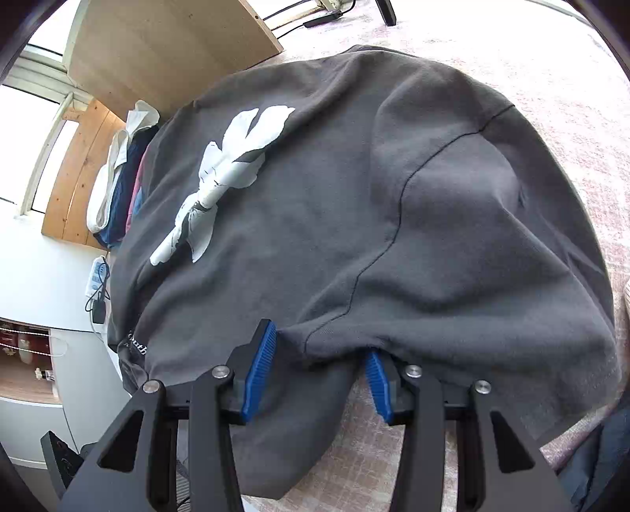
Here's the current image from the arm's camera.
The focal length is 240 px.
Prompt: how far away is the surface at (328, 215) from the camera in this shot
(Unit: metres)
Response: 0.157 m

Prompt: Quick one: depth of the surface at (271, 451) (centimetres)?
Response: 12.6 cm

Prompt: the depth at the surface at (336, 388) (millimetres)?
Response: 128 mm

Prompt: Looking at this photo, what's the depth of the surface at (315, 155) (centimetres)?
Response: 17.1 cm

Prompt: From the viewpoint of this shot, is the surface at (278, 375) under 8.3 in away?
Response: yes

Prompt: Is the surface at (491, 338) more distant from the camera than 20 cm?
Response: no

